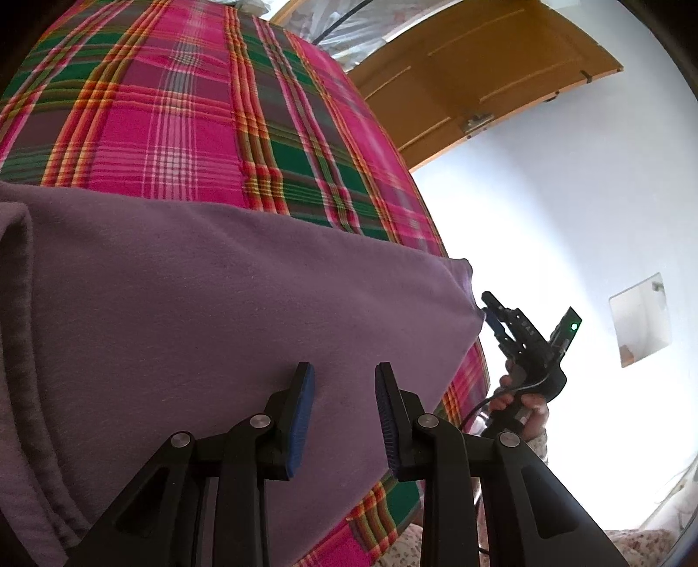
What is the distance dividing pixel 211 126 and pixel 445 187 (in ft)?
4.964

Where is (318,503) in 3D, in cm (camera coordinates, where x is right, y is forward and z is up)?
(-1.4, 10.5, -10.1)

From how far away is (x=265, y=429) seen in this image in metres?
0.072

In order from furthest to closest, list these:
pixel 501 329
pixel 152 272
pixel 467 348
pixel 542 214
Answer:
1. pixel 542 214
2. pixel 501 329
3. pixel 467 348
4. pixel 152 272

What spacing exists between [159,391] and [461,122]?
1.443 metres

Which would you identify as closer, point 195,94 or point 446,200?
point 195,94

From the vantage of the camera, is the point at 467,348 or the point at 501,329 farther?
the point at 501,329

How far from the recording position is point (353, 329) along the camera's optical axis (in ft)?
0.530

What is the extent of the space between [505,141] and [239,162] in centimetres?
153.9

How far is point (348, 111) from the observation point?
31.5 cm

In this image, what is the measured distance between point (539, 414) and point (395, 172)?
378 millimetres

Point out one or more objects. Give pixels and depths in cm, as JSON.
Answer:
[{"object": "purple garment", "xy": [218, 305], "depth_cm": 10.3}]

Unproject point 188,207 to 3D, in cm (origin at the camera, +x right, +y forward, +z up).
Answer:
(-7.3, 10.4, 4.2)

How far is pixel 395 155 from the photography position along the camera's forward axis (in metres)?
0.373

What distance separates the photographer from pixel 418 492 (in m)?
0.158

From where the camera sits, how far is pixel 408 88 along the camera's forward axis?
1171mm

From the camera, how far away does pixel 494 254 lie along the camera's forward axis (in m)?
1.274

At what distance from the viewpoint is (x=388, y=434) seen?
0.276 feet
